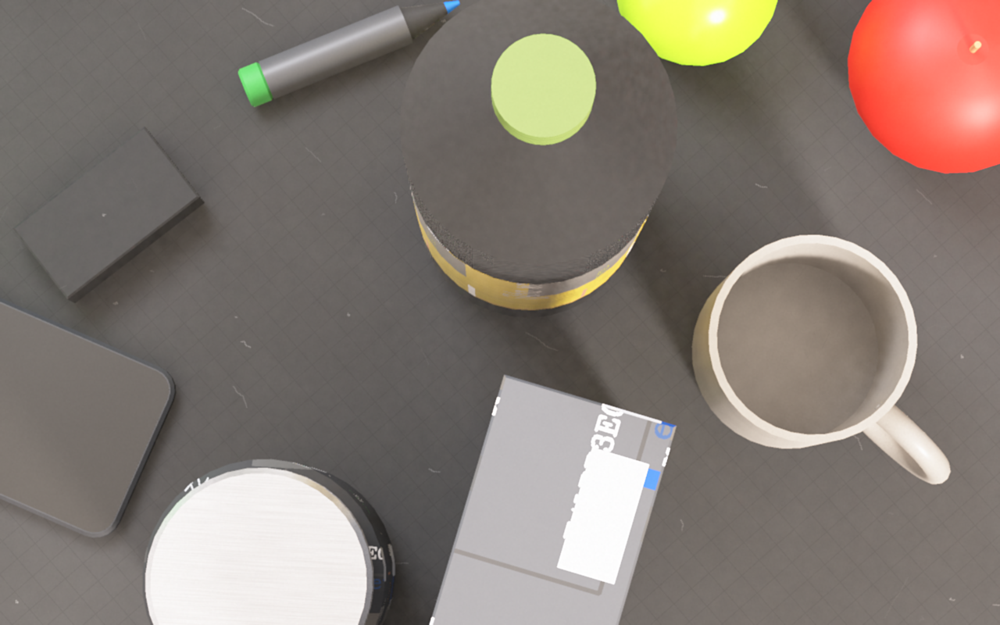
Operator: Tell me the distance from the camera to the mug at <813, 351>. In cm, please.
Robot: 107.7
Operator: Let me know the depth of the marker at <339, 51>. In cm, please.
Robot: 107.3
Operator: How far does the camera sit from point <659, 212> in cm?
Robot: 108.5
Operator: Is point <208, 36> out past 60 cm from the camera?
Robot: yes
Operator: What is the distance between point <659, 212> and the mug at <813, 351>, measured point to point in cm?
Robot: 8.3
